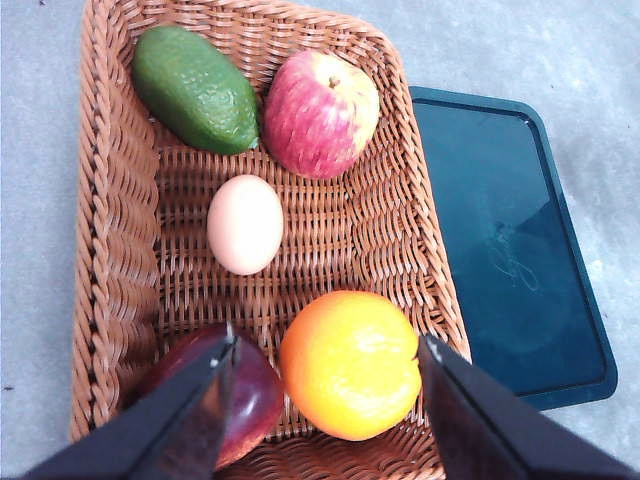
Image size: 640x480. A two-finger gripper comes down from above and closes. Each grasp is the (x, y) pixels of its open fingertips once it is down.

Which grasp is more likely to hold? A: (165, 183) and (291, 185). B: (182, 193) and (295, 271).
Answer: B

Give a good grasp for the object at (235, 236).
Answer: [[185, 229], [290, 239]]

